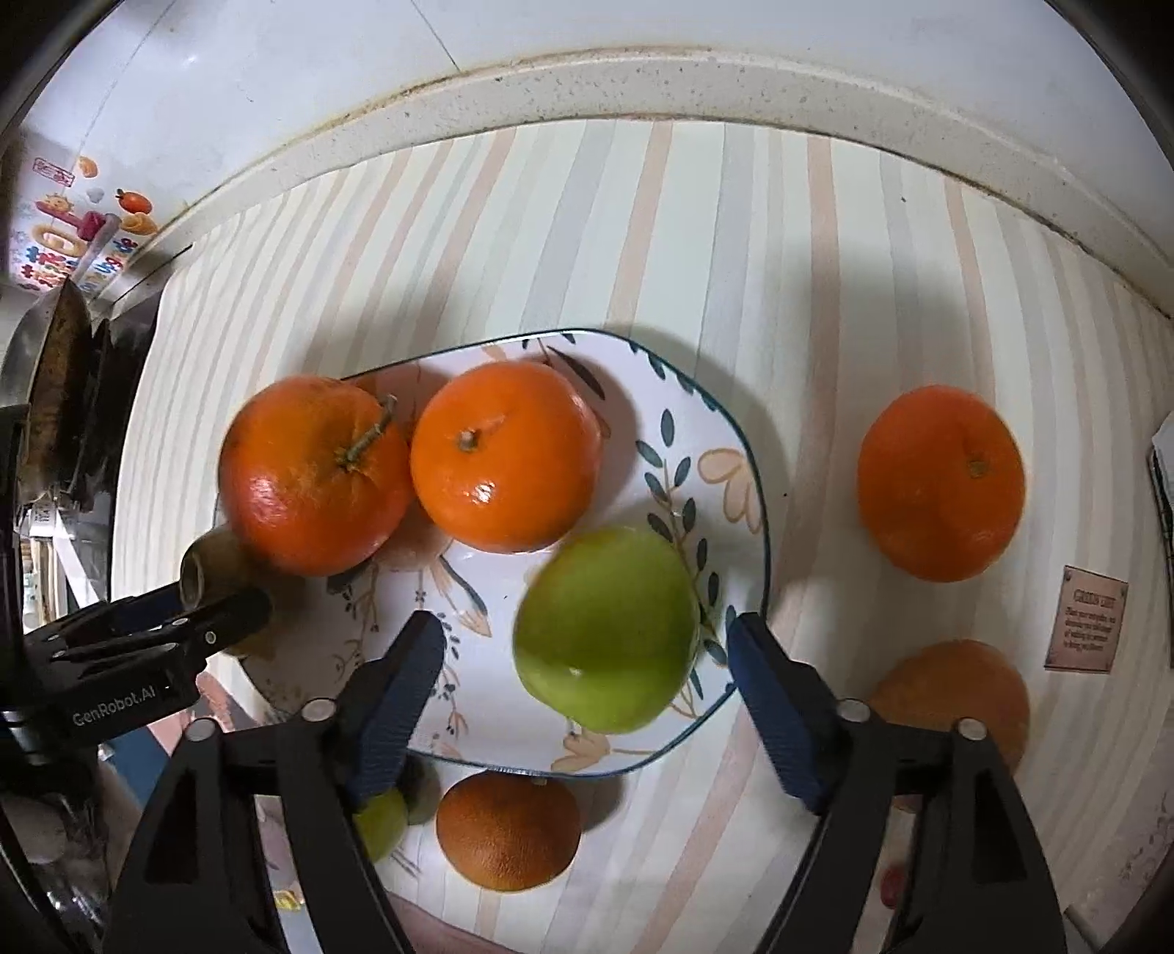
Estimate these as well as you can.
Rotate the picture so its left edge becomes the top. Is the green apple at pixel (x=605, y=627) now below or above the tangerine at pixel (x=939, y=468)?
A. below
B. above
B. above
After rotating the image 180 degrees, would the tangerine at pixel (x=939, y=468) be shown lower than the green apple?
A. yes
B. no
A. yes
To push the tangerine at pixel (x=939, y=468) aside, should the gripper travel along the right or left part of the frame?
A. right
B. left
A. right
